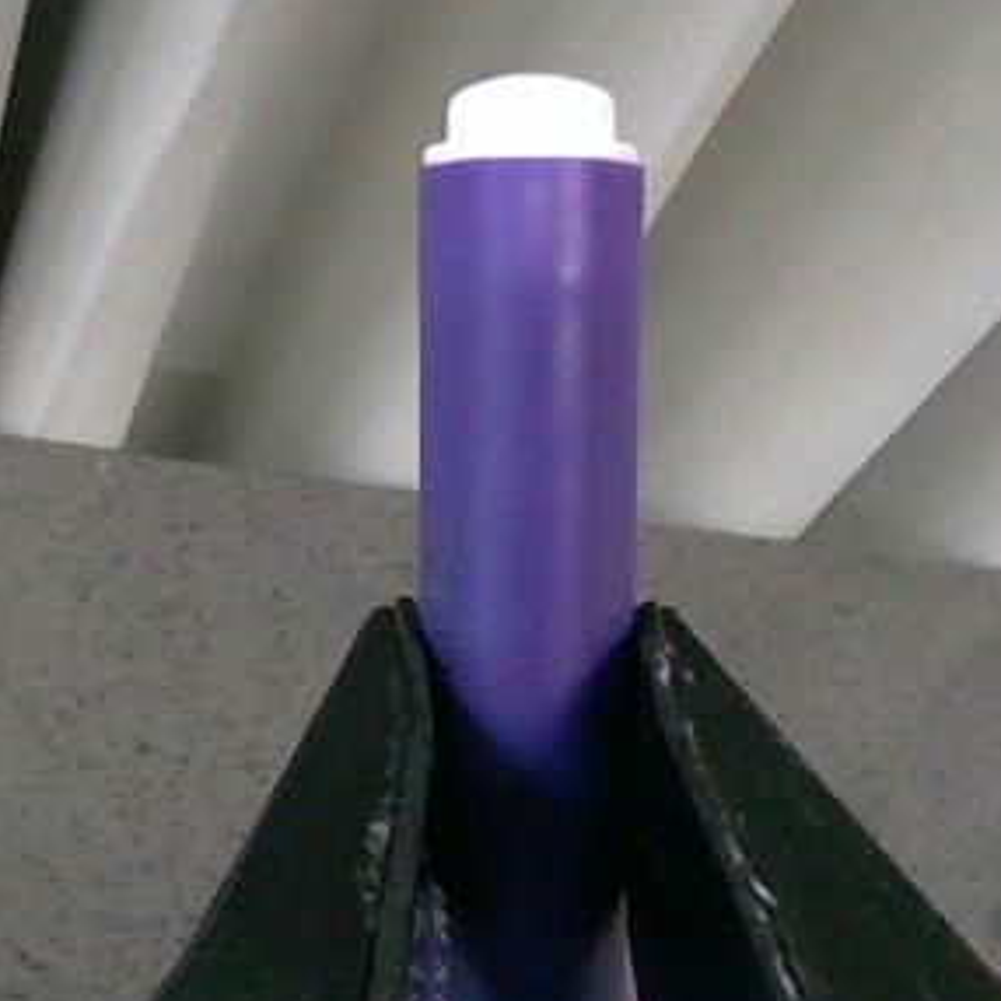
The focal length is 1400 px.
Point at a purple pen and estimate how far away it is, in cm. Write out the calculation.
Pixel: (530, 208)
Endpoints: (425, 632), (628, 634)
Span in pixels = √((628 − 425)² + (634 − 632)²) = 203 px
Physical span ≈ 1.3 cm
Depth = focal length × physical span / span in pixels = 1400 × 1.3 / 203 = 9.0 cm
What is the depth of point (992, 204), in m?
0.417
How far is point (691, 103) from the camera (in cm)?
36.2
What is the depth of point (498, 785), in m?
0.088
